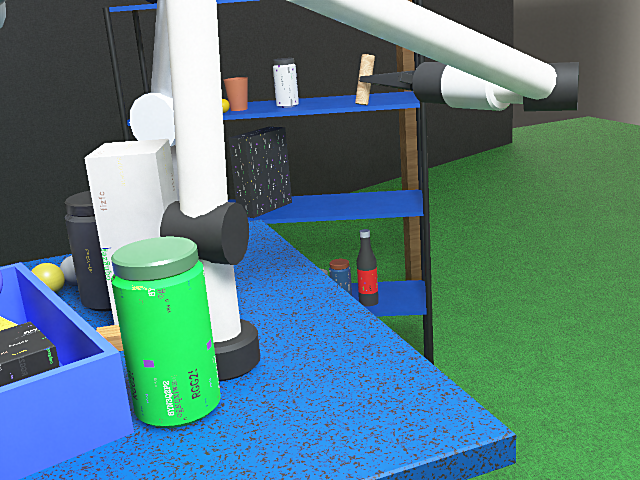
What's the distance from my viewpoint to the jar at pixel column 165, row 331? I need it in centimetres. A rough figure will do. Say it as you would aloud.

Fifty-eight centimetres

Estimate depth: the cylinder at pixel column 363, row 85. I need it in centimetres. A rough figure will do. Say it as you would aloud.

One hundred twelve centimetres

what is distance of pixel column 16, row 320 to the camera
I need it in centimetres. A rough figure will do. Say it as you would aloud.

Eighty-three centimetres

What's the camera depth reading for pixel column 227, row 267? I need it in centimetres. A rough figure will do. Say it as you would aloud.

Sixty-seven centimetres

Could you estimate how far pixel column 194, row 319 is from the camera? I need it in centimetres. A rough figure will do. Say it as you would aloud.

Sixty centimetres

Which one is deeper in the image, pixel column 215, row 103 or pixel column 243, row 84?

Pixel column 243, row 84

Tell me the distance from the camera to pixel column 15, row 209. I need it in centimetres. A rough figure will do. Say it as you would aloud.

Three hundred thirty-four centimetres

